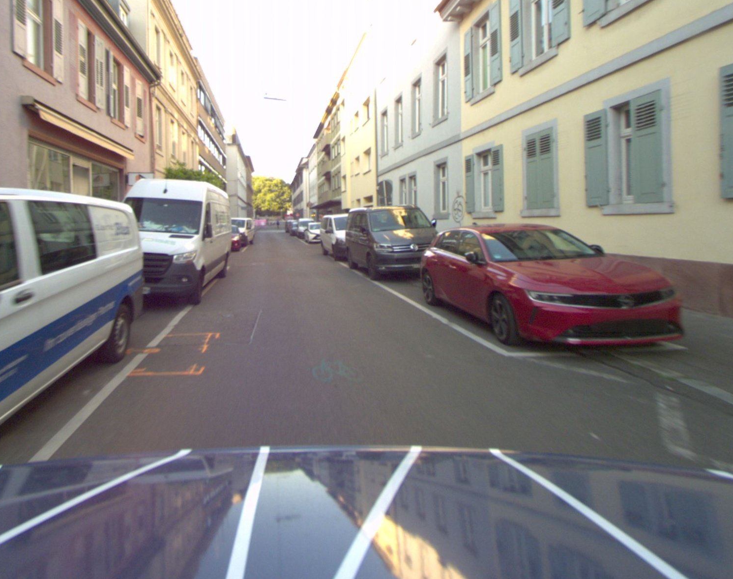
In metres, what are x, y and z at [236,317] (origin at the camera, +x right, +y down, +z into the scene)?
(-2.33, 0.52, 7.73)

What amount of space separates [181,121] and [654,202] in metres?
23.3

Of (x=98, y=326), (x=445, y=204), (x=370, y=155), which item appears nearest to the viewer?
(x=98, y=326)

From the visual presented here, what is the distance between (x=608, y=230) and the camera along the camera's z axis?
9.34 meters

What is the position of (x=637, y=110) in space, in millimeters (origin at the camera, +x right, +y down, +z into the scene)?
(4365, -3037, 8320)

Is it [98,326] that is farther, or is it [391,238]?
[391,238]

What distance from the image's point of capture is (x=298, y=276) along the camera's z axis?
13.6 metres

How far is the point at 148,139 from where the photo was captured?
17.2 metres

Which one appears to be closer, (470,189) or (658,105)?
(658,105)

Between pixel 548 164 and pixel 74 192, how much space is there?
42.5 feet

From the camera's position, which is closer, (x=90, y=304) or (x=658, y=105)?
(x=90, y=304)

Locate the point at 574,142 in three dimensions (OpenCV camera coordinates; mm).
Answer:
(4058, -3046, 9939)

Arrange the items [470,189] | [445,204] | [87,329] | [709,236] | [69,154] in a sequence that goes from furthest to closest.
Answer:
[445,204] → [470,189] → [69,154] → [709,236] → [87,329]

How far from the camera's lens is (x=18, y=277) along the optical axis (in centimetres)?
271

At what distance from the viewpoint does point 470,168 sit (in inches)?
568

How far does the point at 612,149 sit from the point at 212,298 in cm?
828

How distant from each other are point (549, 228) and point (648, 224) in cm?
266

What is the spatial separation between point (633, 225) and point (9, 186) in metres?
11.6

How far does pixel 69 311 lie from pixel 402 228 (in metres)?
11.0

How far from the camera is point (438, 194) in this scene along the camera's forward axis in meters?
17.4

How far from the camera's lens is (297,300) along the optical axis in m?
9.75

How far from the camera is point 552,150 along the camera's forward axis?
10598mm

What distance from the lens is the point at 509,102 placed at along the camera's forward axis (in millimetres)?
12107
